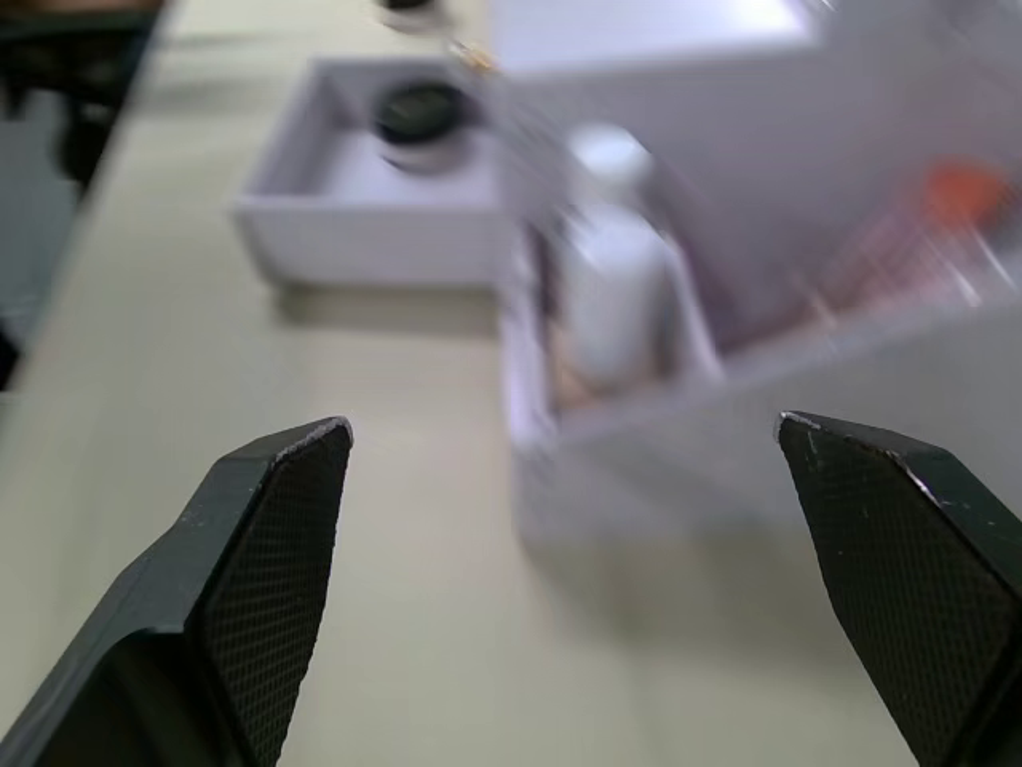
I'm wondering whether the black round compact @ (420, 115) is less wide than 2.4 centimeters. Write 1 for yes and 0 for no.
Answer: 0
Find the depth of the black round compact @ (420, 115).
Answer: 36.1 centimeters.
